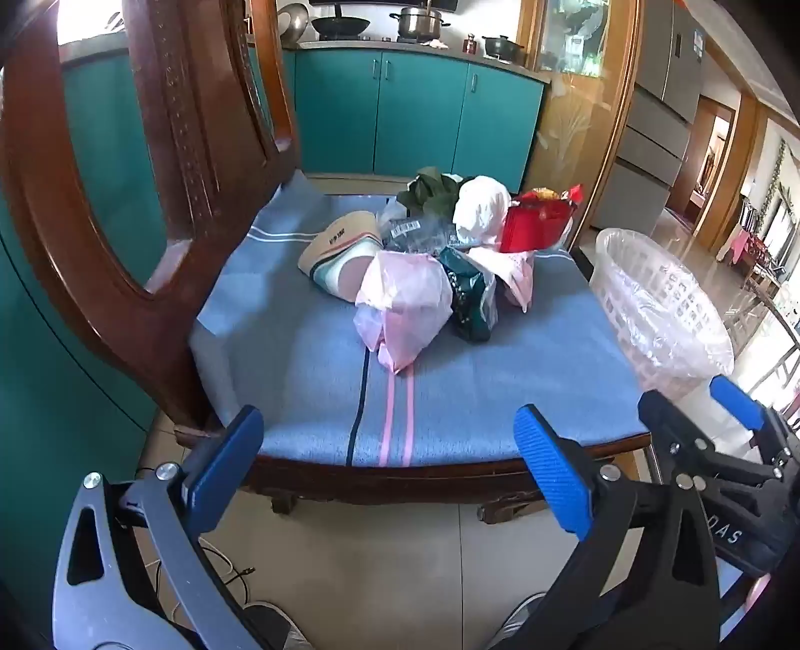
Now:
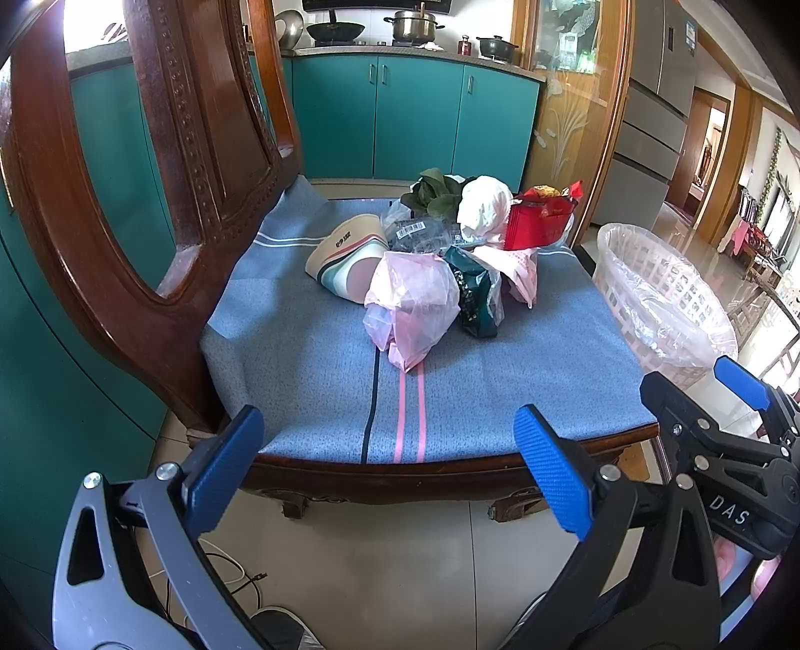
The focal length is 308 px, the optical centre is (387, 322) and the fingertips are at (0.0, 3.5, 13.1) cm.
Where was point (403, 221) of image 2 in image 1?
[398, 219]
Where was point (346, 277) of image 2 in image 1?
[338, 275]
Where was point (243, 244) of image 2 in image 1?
[236, 239]
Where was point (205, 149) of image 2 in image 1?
[198, 143]
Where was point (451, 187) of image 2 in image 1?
[448, 186]
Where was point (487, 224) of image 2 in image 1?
[483, 225]
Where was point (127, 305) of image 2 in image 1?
[114, 300]
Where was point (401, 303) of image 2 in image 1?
[392, 304]
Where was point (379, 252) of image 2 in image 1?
[372, 251]
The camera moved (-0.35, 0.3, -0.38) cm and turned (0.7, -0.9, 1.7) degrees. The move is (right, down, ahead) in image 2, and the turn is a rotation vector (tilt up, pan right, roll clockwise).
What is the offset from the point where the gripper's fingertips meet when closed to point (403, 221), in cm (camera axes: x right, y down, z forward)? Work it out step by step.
Match in image 1: (398, 219)
Lens distortion: small
With the camera's turn undone = (398, 219) rotated by (-0.7, 0.9, -1.7) degrees = (400, 223)
Parallax in x = 400 - 403 = -3 px, too small to triangulate
Depth by eye ≈ 28.3 cm
Right of the camera ≈ 1.5 cm
Down from the camera ≈ -9.7 cm
From the fingertips = (right, down, depth) - fingertips = (1.5, -9.7, 28.3) - (0.0, 3.5, 13.1) = (1.5, -13.2, 15.2) cm
Between the fingers? no
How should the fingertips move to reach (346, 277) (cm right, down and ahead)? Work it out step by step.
Match in image 1: (338, 275)
Lens distortion: small
With the camera's turn undone = (338, 275) rotated by (-0.7, 0.9, -1.7) degrees = (342, 280)
Parallax in x = 342 - 346 = -4 px, too small to triangulate
Depth by eye ≈ 26.5 cm
Right of the camera = (x - centre x) × depth / focal length = (346 - 387) × 26.5 / 308 = -3.5 cm
Down from the camera = (y - centre y) × depth / focal length = (277 - 322) × 26.5 / 308 = -3.9 cm
From the fingertips = (right, down, depth) - fingertips = (-3.5, -3.9, 26.5) - (0.0, 3.5, 13.1) = (-3.5, -7.4, 13.4) cm
Between the fingers? no
